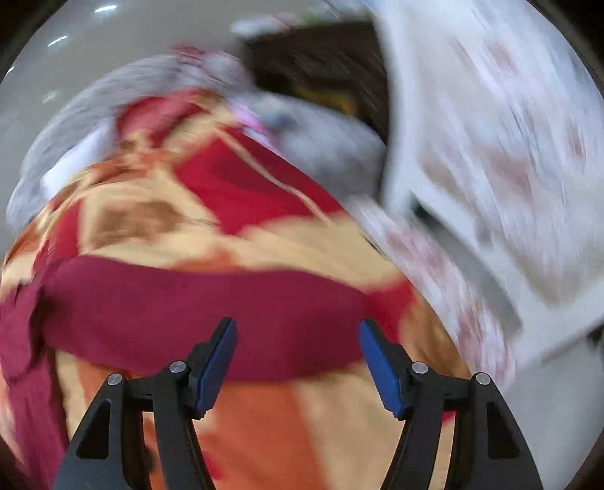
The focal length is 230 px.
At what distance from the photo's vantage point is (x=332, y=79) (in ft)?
1.88

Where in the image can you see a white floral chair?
[491, 151]

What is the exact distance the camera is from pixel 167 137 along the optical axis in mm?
552

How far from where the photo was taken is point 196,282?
22.1 centimetres

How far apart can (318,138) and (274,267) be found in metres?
0.38

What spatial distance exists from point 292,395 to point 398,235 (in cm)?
28.7

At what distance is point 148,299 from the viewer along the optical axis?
0.21 meters

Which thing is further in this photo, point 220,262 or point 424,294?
point 424,294

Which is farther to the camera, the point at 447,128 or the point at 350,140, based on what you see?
the point at 350,140

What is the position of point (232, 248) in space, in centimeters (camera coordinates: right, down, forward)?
(-6.9, -1.1, 23.7)

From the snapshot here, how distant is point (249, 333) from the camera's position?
6.99 inches

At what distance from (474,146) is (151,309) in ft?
1.32

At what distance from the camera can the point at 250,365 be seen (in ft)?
0.54

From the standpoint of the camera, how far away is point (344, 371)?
15.7 cm

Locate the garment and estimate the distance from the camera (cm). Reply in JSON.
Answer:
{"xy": [196, 313], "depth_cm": 19.4}

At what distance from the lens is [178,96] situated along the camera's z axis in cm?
58.6

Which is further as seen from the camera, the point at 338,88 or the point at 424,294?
the point at 338,88

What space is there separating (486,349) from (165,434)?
352 millimetres

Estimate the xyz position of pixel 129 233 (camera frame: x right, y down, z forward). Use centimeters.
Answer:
(-27.8, -4.4, 30.8)
